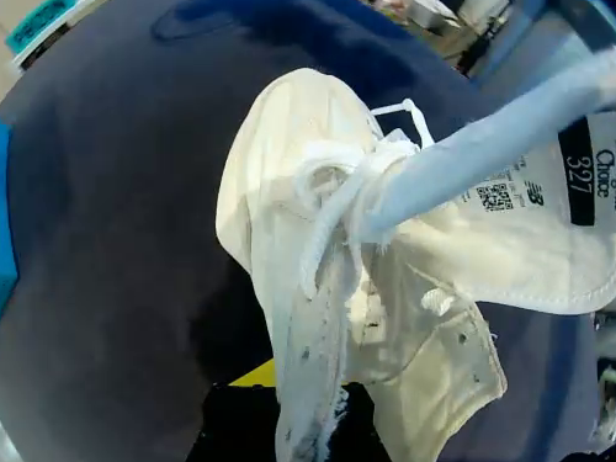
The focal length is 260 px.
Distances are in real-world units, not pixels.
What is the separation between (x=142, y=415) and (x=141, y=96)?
1.135ft

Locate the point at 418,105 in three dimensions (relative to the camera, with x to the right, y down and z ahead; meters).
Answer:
(0.124, -0.143, 0.250)

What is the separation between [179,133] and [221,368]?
22.1 centimetres

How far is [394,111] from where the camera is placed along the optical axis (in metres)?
0.244

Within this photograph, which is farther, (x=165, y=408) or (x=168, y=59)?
(x=168, y=59)

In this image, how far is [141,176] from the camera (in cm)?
21.0

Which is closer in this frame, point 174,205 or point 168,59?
point 174,205

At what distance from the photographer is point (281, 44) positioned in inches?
10.25

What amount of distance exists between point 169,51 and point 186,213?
0.254 metres

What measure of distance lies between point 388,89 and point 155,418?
0.409 m

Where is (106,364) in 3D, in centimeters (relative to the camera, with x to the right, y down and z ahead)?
(-18.9, 12.0, 16.6)

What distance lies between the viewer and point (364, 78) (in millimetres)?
253

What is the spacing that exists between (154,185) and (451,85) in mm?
369

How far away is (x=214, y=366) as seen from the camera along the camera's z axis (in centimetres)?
17.8

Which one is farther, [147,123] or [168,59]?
[168,59]

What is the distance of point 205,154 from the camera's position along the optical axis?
219 mm

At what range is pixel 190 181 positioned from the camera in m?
0.212

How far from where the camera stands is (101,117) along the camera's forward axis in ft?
0.740

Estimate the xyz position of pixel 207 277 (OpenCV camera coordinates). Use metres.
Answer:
(-0.080, 0.036, 0.194)

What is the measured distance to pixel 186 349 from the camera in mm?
179

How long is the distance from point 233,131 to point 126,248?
0.482ft
